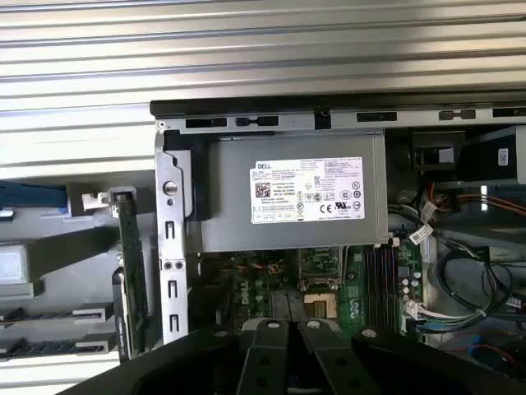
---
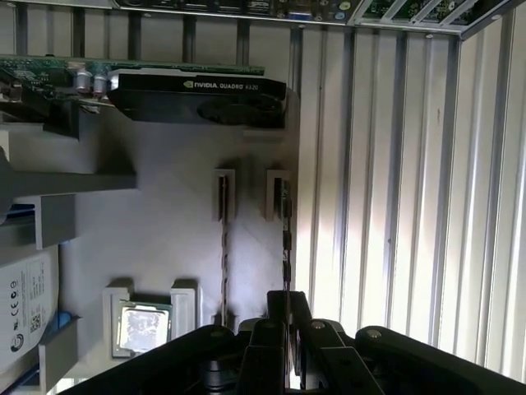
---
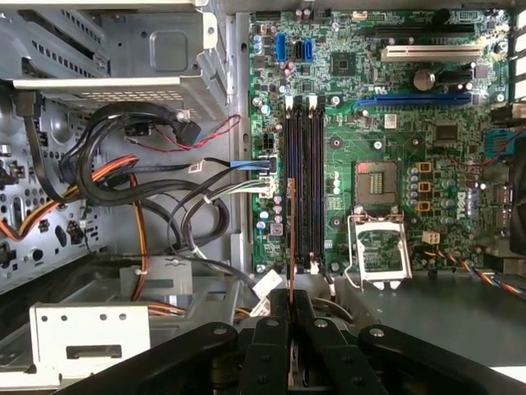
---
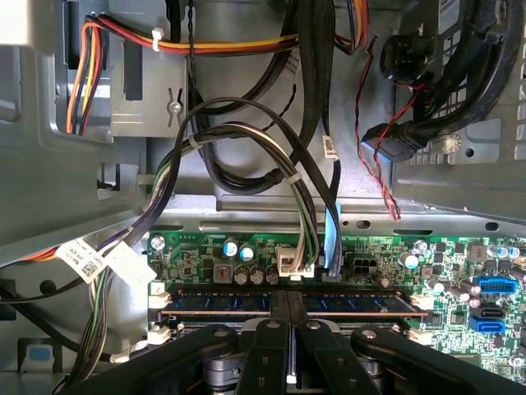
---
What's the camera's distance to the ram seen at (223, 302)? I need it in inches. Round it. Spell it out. Seven inches.
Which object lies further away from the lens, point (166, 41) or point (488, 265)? Point (488, 265).
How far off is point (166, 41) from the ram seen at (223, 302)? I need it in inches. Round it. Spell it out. Five inches.
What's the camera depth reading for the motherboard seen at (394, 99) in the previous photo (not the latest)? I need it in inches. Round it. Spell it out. Eleven inches.
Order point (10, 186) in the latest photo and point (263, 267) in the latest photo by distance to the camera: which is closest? Point (10, 186) in the latest photo.
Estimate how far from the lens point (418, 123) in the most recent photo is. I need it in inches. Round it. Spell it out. Six inches.
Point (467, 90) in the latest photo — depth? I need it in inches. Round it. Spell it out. Five inches.
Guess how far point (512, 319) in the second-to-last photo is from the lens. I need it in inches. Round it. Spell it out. Nine inches.
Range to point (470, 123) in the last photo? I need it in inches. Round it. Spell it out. Five inches.
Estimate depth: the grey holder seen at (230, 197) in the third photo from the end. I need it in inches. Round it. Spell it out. Nine inches.
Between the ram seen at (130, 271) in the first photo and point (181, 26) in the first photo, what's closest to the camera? The ram seen at (130, 271) in the first photo.
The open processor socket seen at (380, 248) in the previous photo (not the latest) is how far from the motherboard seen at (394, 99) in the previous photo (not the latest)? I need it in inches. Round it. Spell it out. Five inches.
